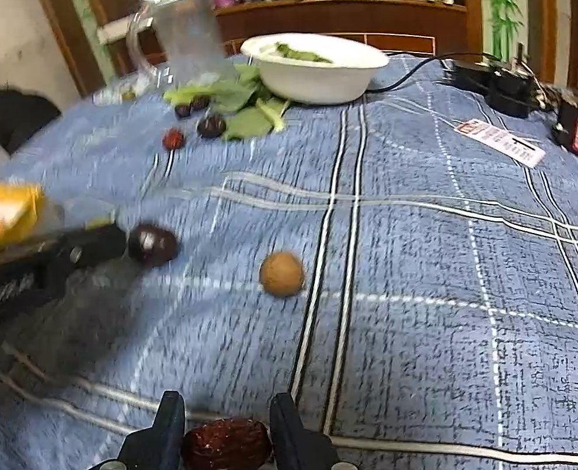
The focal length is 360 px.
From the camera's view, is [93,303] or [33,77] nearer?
[93,303]

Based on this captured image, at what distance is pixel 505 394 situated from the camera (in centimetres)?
11.9

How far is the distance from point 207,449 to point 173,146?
0.275 m

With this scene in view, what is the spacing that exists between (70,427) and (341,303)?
0.136 metres

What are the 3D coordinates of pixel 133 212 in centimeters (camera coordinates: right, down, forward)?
(-10.5, -1.9, 23.1)

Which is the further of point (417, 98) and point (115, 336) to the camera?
point (417, 98)

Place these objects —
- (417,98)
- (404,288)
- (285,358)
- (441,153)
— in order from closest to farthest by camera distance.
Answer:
(285,358)
(404,288)
(441,153)
(417,98)

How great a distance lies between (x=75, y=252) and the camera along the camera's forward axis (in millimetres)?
131

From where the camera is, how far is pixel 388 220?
0.205 m

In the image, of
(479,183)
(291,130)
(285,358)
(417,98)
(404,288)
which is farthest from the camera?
(417,98)

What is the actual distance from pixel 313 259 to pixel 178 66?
368 mm

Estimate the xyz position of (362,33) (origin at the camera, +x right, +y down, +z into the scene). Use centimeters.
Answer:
(23.3, -58.5, 90.4)

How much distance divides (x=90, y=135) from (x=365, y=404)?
1.437 feet

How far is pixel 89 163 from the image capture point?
12.88 inches

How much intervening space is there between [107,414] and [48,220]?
0.572 ft

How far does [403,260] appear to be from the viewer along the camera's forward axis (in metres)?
0.181

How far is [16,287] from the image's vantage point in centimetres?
7.4

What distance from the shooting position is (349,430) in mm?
117

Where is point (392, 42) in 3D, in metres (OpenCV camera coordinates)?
(0.315, -0.562, 0.903)

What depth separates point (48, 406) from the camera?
122 mm

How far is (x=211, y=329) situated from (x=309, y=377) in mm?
51

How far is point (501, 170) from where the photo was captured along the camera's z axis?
246mm

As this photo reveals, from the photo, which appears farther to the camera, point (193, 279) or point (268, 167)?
point (268, 167)
